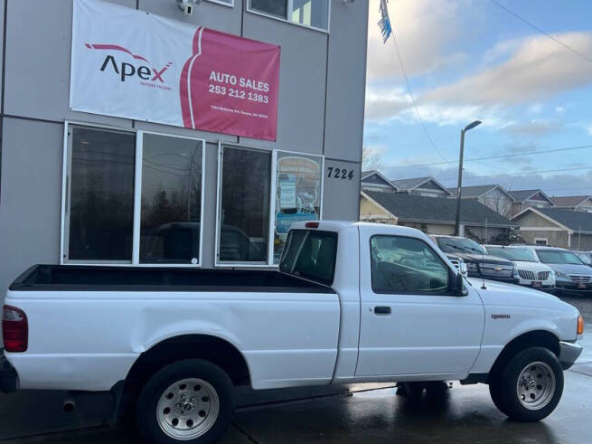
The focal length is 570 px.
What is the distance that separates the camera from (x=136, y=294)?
4336mm

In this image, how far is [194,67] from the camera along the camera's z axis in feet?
28.3

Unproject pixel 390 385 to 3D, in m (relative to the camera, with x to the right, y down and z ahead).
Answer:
(1.20, 2.06, 7.08)

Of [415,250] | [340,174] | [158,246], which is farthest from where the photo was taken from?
[340,174]

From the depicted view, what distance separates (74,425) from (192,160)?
4413 millimetres

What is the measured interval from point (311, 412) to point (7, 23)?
19.8 ft

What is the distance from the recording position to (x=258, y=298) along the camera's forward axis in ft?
15.3

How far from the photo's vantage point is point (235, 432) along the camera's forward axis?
17.1 ft

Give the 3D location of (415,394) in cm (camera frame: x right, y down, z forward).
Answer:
(142, 206, 669)

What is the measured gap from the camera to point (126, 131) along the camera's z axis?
26.3 ft

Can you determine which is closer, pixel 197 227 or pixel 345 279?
pixel 345 279

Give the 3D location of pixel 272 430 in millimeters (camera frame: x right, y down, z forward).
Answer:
(-223, 1975, 5300)

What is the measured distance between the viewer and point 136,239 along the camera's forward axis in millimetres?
7982

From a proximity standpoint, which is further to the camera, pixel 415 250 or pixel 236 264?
pixel 236 264

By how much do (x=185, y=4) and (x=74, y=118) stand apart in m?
2.35

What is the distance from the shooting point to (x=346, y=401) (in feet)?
20.9

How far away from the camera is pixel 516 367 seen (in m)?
5.66

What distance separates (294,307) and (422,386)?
109 inches

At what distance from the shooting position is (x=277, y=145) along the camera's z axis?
942 centimetres

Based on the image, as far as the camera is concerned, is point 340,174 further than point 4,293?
Yes

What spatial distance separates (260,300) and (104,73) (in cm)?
475

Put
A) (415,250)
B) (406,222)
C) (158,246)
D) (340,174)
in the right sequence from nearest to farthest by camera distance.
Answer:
(415,250) < (158,246) < (340,174) < (406,222)

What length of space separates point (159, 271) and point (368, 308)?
2.41 meters
